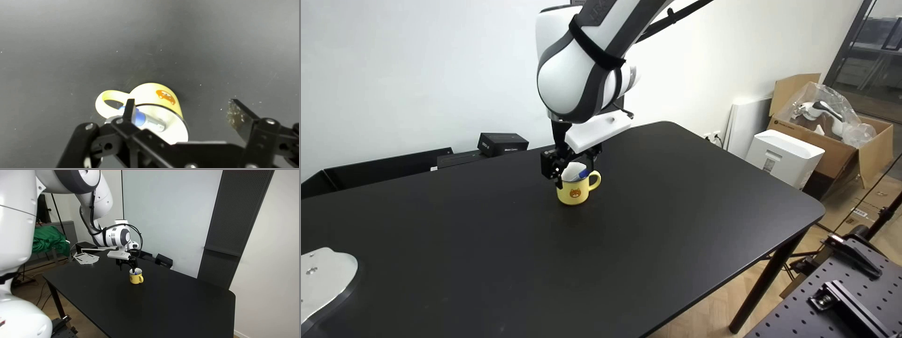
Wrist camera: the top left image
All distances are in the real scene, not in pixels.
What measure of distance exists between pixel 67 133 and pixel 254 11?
35.9 centimetres

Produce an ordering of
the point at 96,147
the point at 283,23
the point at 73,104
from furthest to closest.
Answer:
the point at 73,104
the point at 283,23
the point at 96,147

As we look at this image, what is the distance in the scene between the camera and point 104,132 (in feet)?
0.37

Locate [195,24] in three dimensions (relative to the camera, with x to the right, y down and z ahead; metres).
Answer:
(0.063, -0.083, 0.237)

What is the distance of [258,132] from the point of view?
0.317 ft

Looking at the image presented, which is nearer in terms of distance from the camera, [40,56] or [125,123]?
[125,123]

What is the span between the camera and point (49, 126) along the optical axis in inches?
12.45

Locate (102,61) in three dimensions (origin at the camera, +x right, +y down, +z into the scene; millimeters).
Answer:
(-75, -36, 264)

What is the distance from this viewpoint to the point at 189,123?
29.6 centimetres

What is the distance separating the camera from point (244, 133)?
0.437 feet

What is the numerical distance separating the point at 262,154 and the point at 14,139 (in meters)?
0.41

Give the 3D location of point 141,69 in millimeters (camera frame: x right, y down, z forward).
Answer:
(-14, -24, 265)

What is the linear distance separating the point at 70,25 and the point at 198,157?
0.25 metres

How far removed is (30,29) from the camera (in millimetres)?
253

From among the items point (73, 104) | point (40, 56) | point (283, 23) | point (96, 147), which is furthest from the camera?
point (73, 104)

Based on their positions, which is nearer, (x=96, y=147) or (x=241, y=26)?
(x=96, y=147)

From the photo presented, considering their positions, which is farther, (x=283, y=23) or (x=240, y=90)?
(x=240, y=90)

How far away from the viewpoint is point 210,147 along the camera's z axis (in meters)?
0.09

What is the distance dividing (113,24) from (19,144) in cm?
30.3

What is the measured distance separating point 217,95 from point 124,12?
18.8 centimetres

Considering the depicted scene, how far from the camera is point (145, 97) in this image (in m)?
0.21

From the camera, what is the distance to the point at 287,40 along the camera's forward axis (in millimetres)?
237

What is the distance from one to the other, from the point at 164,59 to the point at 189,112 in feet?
0.33
